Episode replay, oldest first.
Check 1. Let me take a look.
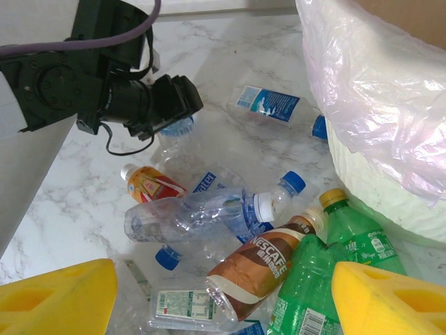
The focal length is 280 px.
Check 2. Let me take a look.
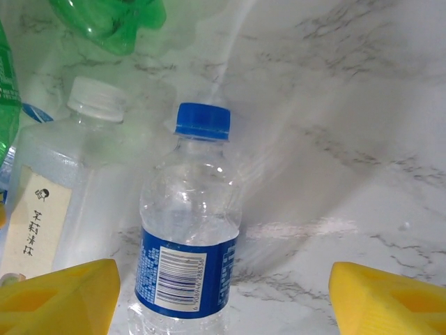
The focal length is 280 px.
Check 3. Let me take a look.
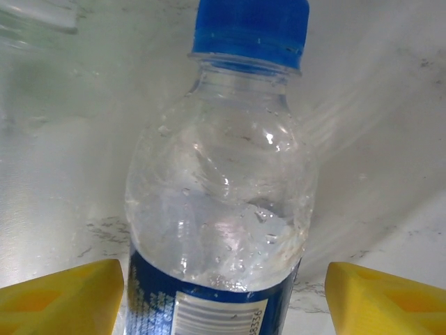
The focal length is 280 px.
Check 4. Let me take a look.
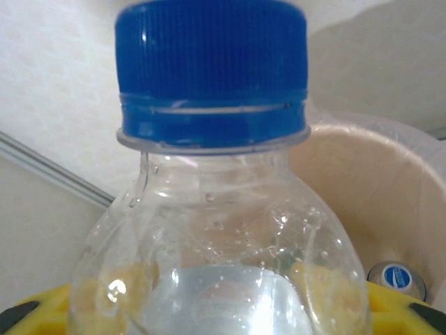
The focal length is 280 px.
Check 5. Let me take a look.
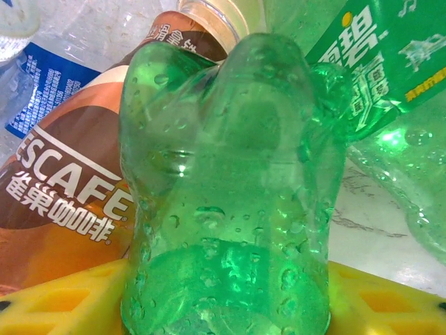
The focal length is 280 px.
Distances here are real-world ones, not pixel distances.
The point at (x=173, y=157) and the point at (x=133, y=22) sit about 0.090 m from each other.
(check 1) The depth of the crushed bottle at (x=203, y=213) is 0.307 m.
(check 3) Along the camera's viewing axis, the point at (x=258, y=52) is 0.068 m out.
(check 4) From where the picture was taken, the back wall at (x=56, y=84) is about 0.522 m away.
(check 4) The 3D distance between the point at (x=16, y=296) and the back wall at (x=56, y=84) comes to 0.527 m.
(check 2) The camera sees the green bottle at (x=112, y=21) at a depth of 0.139 m.
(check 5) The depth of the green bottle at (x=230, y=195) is 0.059 m.
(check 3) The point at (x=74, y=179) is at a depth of 0.126 m.
